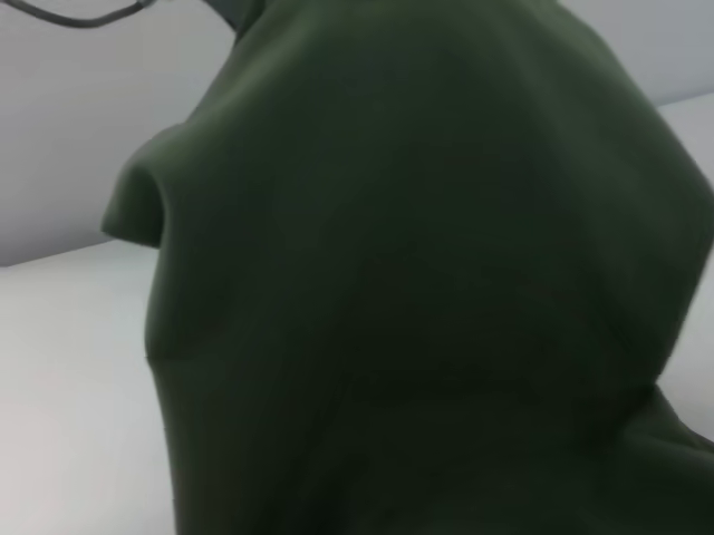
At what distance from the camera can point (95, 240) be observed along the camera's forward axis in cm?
67.4

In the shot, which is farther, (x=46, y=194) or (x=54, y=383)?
(x=46, y=194)

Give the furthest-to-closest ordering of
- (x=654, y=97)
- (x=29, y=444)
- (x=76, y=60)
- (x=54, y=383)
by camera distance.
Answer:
(x=654, y=97), (x=76, y=60), (x=54, y=383), (x=29, y=444)

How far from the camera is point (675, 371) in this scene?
1.186 ft

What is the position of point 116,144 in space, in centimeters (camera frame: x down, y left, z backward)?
(-12.2, 23.9, -65.8)

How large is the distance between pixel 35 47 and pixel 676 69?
2.646 ft

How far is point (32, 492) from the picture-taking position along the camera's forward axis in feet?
1.084

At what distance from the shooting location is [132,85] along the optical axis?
648 millimetres

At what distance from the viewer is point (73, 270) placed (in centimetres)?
60.1

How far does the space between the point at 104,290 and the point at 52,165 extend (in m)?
0.166

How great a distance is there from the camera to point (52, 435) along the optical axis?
0.372 metres

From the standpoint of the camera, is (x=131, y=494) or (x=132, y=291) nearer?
(x=131, y=494)

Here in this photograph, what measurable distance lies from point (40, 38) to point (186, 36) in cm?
12.9

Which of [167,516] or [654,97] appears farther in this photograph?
[654,97]

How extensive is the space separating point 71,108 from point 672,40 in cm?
76.7

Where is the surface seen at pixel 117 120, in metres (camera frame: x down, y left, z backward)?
(-0.143, 0.235, -0.652)

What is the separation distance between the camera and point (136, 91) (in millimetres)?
652

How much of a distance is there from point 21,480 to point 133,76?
424 mm

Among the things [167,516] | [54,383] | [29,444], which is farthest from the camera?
[54,383]

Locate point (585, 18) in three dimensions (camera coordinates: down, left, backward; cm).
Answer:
(-31.7, -27.8, -85.6)

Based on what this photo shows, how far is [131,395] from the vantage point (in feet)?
1.308

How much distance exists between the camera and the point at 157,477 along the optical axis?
0.324 metres

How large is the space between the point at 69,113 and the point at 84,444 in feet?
1.252
